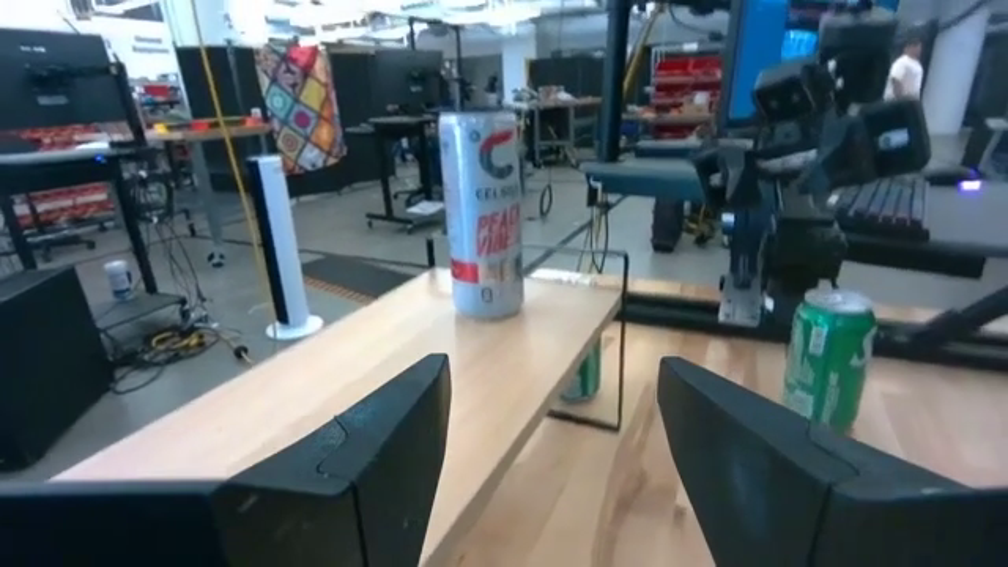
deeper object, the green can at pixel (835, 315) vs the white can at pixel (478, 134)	green can
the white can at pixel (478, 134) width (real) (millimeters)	55
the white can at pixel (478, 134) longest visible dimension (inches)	5.9
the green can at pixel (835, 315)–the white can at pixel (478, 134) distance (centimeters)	34.5
